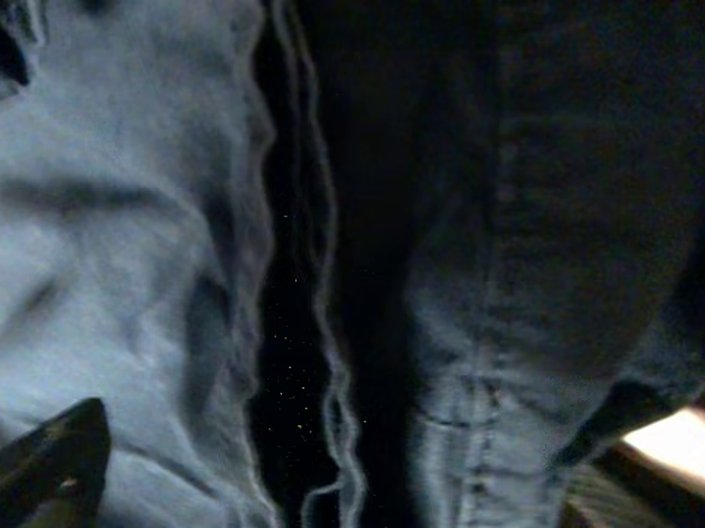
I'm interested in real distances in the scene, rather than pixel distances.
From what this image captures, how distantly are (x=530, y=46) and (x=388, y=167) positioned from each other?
0.03 meters

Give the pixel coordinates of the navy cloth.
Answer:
(135, 264)

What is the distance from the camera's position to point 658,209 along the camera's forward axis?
0.07 meters

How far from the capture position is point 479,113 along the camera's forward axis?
0.08 meters

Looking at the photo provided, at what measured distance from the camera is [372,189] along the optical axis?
0.312 feet

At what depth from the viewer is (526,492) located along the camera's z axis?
0.09 metres

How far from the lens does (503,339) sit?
84 mm

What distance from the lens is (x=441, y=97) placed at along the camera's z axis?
8.5 cm

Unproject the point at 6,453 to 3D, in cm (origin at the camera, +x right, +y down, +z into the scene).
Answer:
(-5.2, 2.9, 6.7)

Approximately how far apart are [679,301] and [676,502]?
0.03 meters

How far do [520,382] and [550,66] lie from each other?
5.2 centimetres

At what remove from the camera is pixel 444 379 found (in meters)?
0.09

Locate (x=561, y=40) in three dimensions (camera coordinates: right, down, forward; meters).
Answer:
(0.031, -0.034, 0.074)

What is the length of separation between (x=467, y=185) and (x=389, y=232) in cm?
1.8

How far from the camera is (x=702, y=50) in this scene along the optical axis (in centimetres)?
6.8
